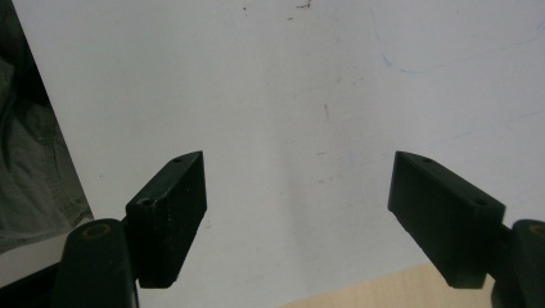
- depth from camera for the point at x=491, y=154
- ~10.9 in
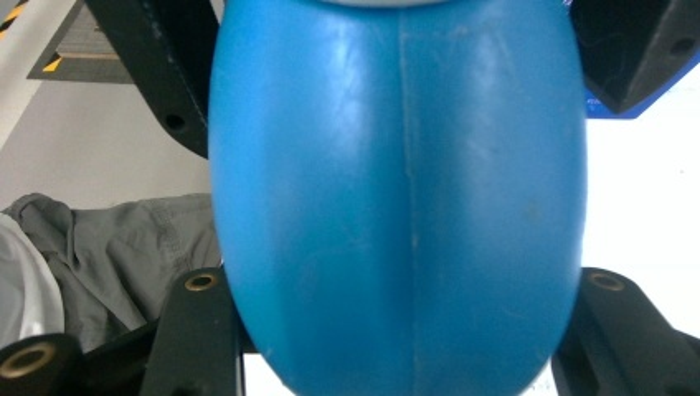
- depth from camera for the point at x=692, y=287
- ~11.0 in
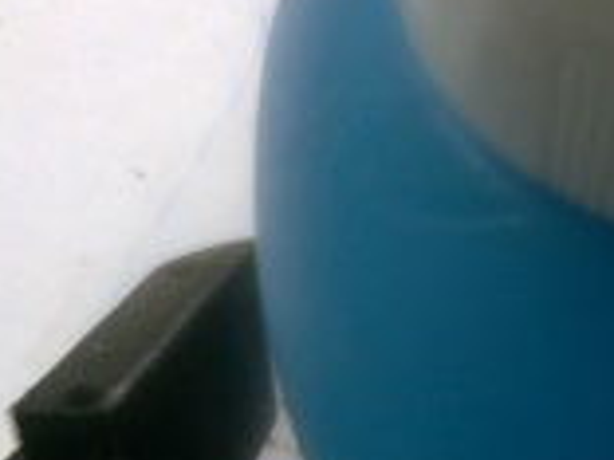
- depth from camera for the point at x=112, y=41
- ~10.7 in
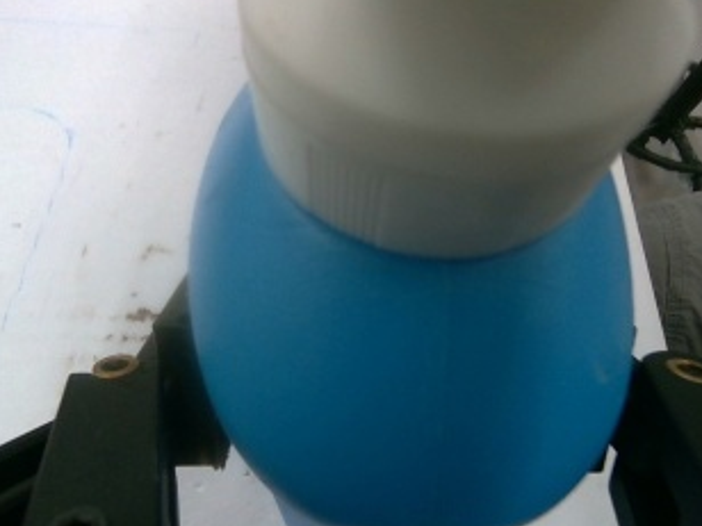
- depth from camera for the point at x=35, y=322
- ~8.3 in
